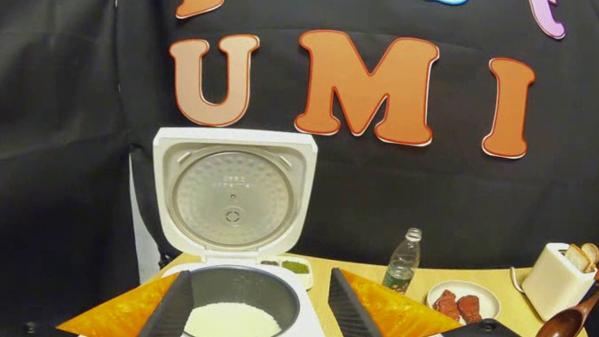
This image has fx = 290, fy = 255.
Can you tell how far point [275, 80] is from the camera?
about 29.9 in
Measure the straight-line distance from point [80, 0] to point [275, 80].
about 31.5 in
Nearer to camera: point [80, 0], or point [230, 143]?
point [230, 143]
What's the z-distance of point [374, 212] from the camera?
about 30.2 in
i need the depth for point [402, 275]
about 19.9 in
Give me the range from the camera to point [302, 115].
about 29.8 in
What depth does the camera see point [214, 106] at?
about 33.5 in
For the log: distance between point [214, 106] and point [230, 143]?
about 20.7 in
